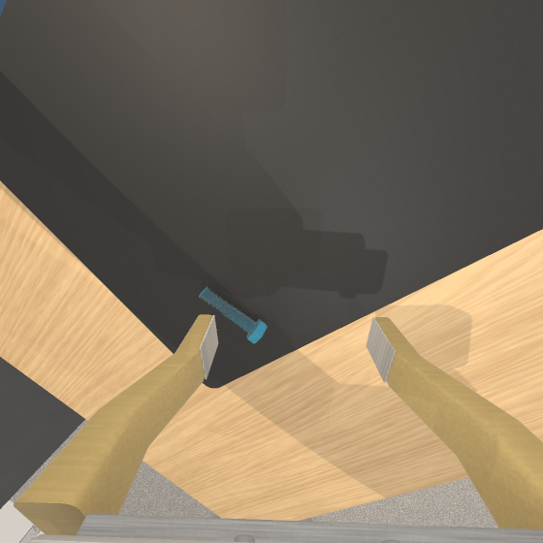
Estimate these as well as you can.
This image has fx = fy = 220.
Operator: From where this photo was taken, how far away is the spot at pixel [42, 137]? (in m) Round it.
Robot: The camera is 0.17 m from the spot at pixel [42, 137].
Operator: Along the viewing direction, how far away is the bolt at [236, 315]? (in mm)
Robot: I'd say 189 mm.
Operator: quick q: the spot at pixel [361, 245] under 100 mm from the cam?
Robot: Nope.
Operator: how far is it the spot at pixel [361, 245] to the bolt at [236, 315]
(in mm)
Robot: approx 115 mm
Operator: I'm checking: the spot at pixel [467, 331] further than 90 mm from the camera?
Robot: Yep.
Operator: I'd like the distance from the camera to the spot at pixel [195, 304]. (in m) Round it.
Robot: Roughly 0.21 m from the viewpoint.
